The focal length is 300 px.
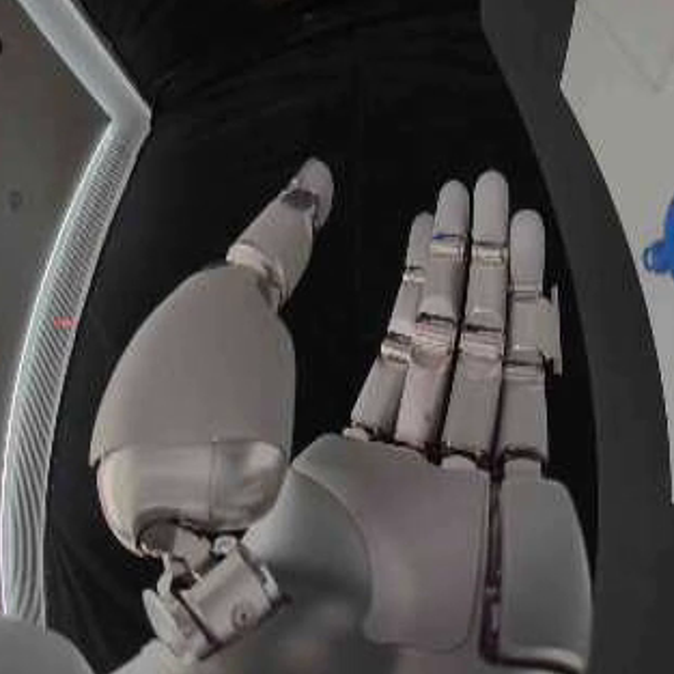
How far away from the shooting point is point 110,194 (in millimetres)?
1131

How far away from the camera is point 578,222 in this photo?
28.3 centimetres

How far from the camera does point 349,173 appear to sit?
0.772 meters

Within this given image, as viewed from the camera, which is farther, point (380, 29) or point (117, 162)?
point (117, 162)

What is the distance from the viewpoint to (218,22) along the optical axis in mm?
877

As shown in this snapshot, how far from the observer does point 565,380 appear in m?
0.510

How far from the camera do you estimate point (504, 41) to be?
0.347 metres

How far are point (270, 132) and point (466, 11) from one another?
86.4 centimetres

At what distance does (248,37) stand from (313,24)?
29.7cm

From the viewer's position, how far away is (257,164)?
892mm

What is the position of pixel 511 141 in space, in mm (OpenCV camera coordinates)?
(486, -410, 640)

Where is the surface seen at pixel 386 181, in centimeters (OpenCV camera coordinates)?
(13.5, -33.0, 73.2)

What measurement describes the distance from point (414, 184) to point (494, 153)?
236 mm

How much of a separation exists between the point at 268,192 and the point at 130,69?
3.719ft

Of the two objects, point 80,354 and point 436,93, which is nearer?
point 436,93

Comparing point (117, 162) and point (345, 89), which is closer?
point (345, 89)

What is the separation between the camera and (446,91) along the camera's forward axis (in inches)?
28.55

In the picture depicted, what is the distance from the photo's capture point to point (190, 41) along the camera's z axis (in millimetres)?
940

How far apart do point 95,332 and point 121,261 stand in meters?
0.275

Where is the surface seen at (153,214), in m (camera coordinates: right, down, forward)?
(-0.768, -0.383, 1.032)

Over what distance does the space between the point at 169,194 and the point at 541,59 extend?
1255 millimetres
